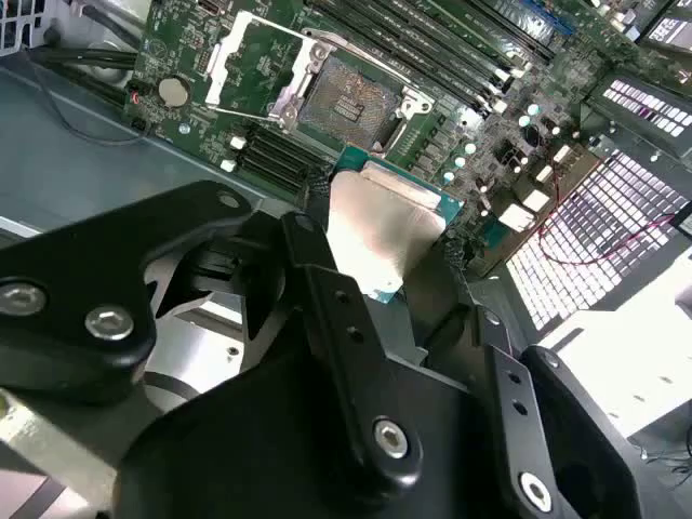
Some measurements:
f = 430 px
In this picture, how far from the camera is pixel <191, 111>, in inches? Around 12.3 in
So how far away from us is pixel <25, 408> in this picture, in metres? Around 0.057 m
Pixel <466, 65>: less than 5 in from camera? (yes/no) No
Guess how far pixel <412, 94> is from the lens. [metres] Around 0.300 m
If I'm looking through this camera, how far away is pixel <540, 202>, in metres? Around 0.318 m
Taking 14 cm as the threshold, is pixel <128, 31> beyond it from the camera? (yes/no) Yes
